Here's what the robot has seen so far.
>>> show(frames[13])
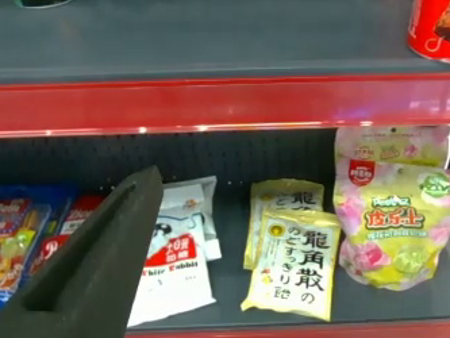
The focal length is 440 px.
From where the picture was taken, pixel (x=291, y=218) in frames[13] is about 73.2 cm away.
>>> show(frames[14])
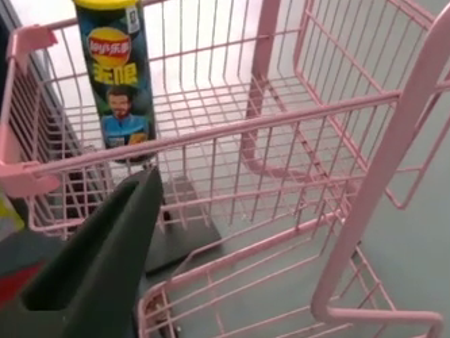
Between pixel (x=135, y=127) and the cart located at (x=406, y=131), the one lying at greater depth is pixel (x=135, y=127).
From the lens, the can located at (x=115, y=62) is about 50.7 cm away.
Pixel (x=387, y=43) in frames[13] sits 35.0 cm from the camera.
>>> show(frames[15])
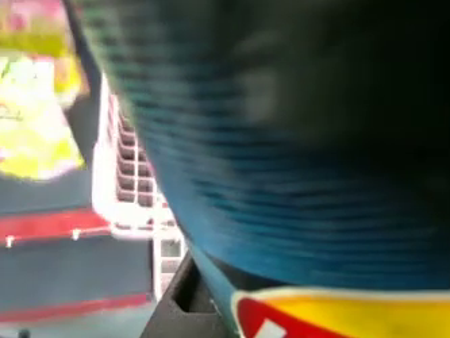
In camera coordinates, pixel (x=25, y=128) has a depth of 59.6 cm.
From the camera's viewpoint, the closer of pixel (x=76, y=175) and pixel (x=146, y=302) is pixel (x=76, y=175).
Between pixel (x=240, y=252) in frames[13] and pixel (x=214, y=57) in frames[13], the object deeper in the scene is pixel (x=240, y=252) in frames[13].
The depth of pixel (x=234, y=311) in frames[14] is 105.0 cm.
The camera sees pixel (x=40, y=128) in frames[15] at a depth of 59.5 cm.
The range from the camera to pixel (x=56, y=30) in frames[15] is 61.2 cm.
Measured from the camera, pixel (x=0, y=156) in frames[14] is 43.2 cm away.
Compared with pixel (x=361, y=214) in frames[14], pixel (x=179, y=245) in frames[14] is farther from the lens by 73.5 cm.
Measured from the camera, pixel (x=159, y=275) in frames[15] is 102.3 cm away.
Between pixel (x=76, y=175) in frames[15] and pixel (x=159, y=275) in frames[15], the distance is 40.6 cm.
